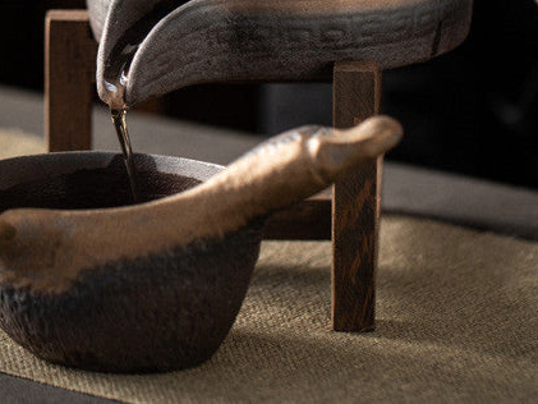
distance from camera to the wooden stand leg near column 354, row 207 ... 63.7 cm
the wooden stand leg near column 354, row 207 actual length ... 8.4 cm
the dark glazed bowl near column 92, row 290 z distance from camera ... 58.5 cm
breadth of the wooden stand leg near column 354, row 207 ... 1.5 cm
